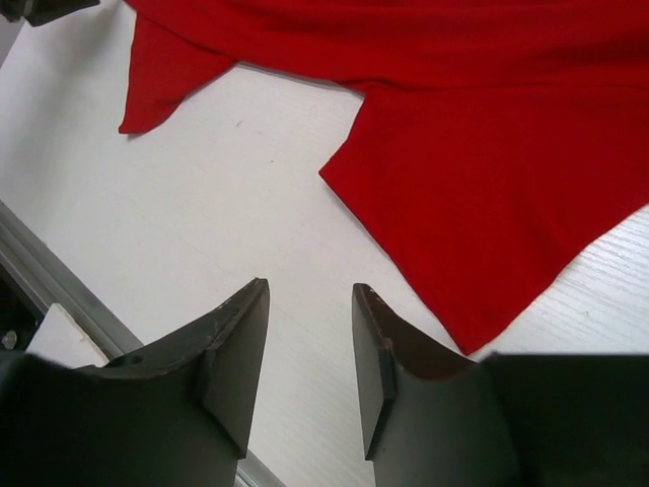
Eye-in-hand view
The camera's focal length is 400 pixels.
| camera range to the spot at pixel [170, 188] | 36 centimetres |
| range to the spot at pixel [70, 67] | 48 centimetres |
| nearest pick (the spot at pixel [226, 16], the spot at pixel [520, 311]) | The spot at pixel [520, 311] |
